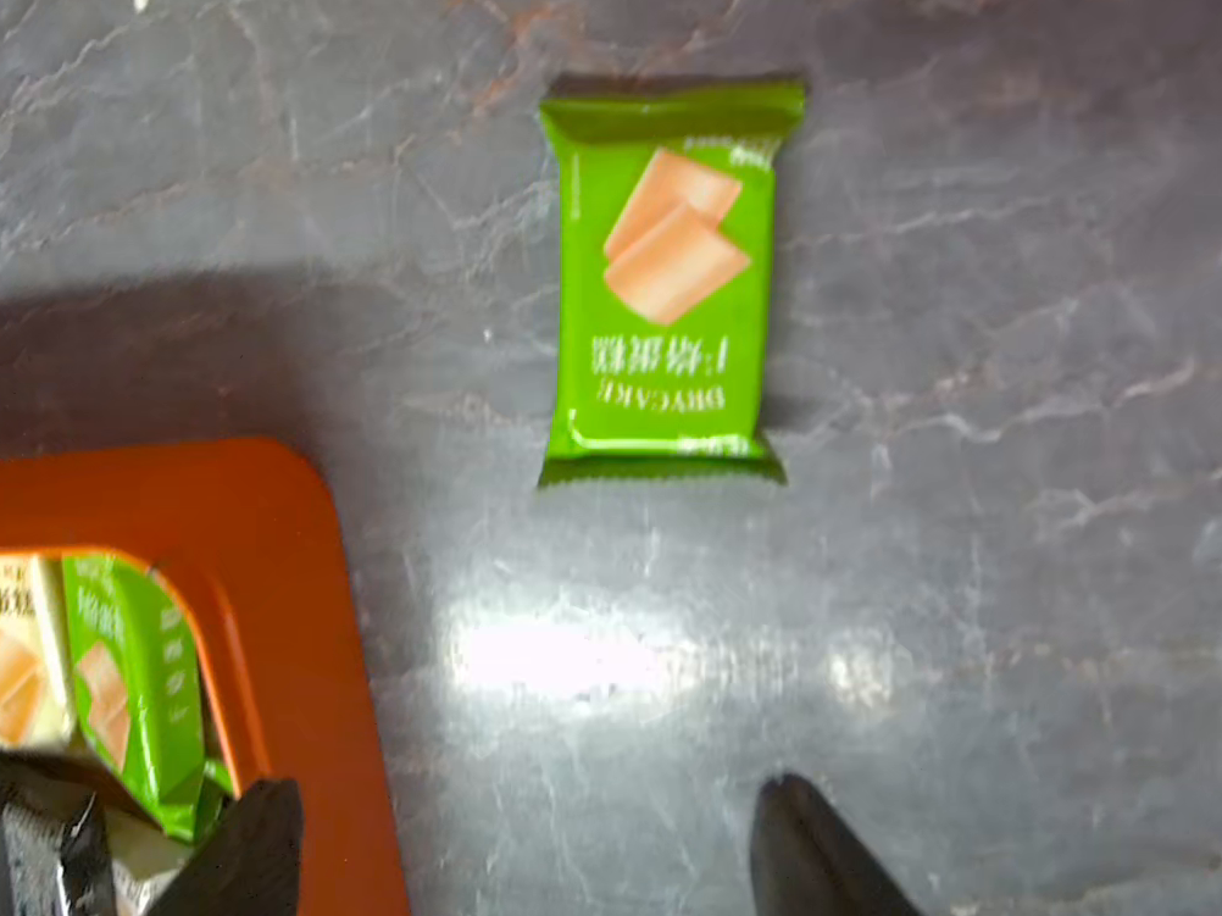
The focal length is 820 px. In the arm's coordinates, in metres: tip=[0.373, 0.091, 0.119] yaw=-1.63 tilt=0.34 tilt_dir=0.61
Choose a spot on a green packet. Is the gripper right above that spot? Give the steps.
Green packet: at (665, 159)
Spot straight below the gripper: (617, 499)
Gap right in the image ≈ 0.010 m
Gap up in the image ≈ 0.074 m
Image right, in the arm's axes = (cos(yaw), sin(yaw)) = (cos(-1.63), sin(-1.63)) = (-0.059, -0.998)
Image up, in the arm's axes = (-sin(yaw), cos(yaw)) = (0.998, -0.059)
Move = gap right × image right + gap up × image up = 0.010 × (-0.059, -0.998) + 0.074 × (0.998, -0.059) = (0.073, -0.014) m
Target = tip + move = (0.373, 0.091) + (0.073, -0.014) = (0.446, 0.077) m
Distance to move = √(0.073² + (-0.014)²) = 0.074 m
Lined up (within 0.02 m)? 0.074 ≥ 0.02, so no
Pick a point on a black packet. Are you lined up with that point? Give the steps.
Black packet: at (46, 876)
Spot straight below the gripper: (617, 499)
Gap right in the image ≈ -0.144 m
Gap up in the image ≈ -0.099 m
Image right, in the arm's axes = (cos(yaw), sin(yaw)) = (cos(-1.63), sin(-1.63)) = (-0.059, -0.998)
Image up, in the arm's axes = (-sin(yaw), cos(yaw)) = (0.998, -0.059)
Move = gap right × image right + gap up × image up = -0.144 × (-0.059, -0.998) + (-0.099) × (0.998, -0.059) = (-0.090, 0.150) m
Target = tip + move = (0.373, 0.091) + (-0.090, 0.150) = (0.283, 0.241) m
Distance to move = √((-0.090)² + 0.150²) = 0.175 m
Lined up (within 0.02 m)? 0.175 ≥ 0.02, so no
